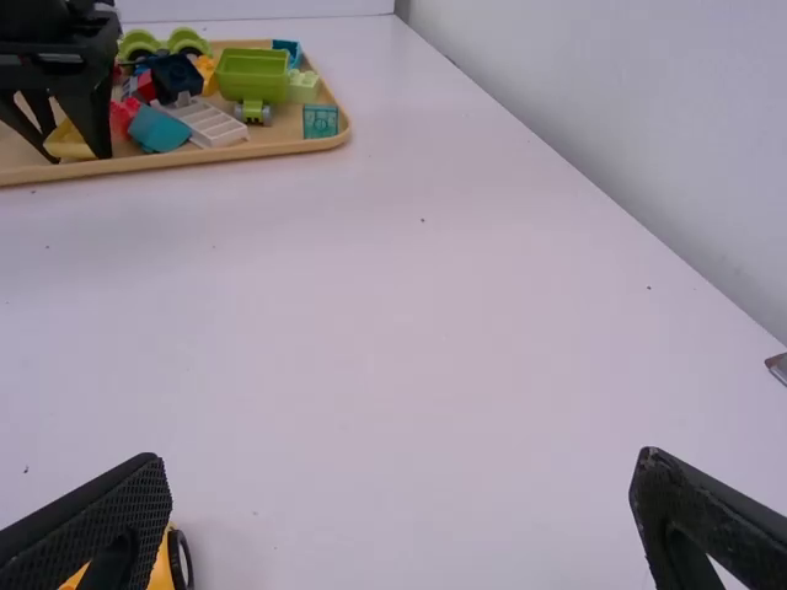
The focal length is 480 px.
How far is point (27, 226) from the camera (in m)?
0.339
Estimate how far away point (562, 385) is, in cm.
28.2
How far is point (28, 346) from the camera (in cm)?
26.8
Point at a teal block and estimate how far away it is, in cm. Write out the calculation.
Position in the image: (321, 117)
Edge pixels: (303, 121), (337, 121)
Size in pixels = 337 − 303 = 34 px
True size ≈ 3.3 cm
Distance = focal length × true size ÷ size in pixels = 480 × 3.3 ÷ 34 = 46.6 cm
